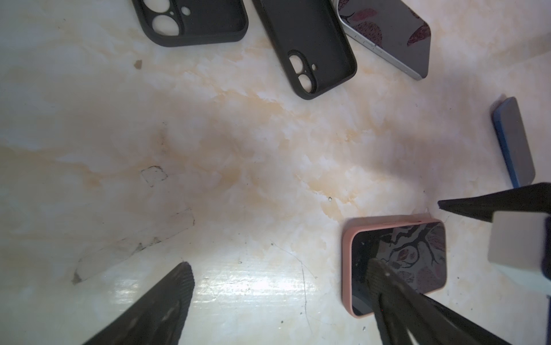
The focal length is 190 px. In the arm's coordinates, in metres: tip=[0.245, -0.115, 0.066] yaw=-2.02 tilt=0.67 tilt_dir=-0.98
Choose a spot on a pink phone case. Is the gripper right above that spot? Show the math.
Pink phone case: pixel (351, 233)
Where the gripper would land: (248, 242)
Gap right in the image ≈ 0.096 m
Gap up in the image ≈ 0.000 m
Image right, in the arm's axes = (cos(yaw), sin(yaw)) = (cos(-2.02), sin(-2.02)) = (-0.434, -0.901)
Image up, in the arm's axes = (-sin(yaw), cos(yaw)) = (0.901, -0.434)
Move = gap right × image right + gap up × image up = 0.096 × (-0.434, -0.901) + 0.000 × (0.901, -0.434) = (-0.042, -0.086) m
New position = tip + move = (0.245, -0.115) + (-0.042, -0.086) = (0.203, -0.201) m
Distance to move = √((-0.042)² + (-0.086)²) = 0.096 m
Lined up (within 0.02 m)? 0.096 ≥ 0.02, so no
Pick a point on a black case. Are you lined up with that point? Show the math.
Black case: pixel (301, 23)
Where the gripper would land: (248, 242)
Gap right in the image ≈ 0.045 m
Gap up in the image ≈ 0.178 m
Image right, in the arm's axes = (cos(yaw), sin(yaw)) = (cos(-2.02), sin(-2.02)) = (-0.434, -0.901)
Image up, in the arm's axes = (-sin(yaw), cos(yaw)) = (0.901, -0.434)
Move = gap right × image right + gap up × image up = 0.045 × (-0.434, -0.901) + 0.178 × (0.901, -0.434) = (0.141, -0.118) m
New position = tip + move = (0.245, -0.115) + (0.141, -0.118) = (0.386, -0.233) m
Distance to move = √(0.141² + (-0.118)²) = 0.184 m
Lined up (within 0.02 m)? 0.184 ≥ 0.02, so no
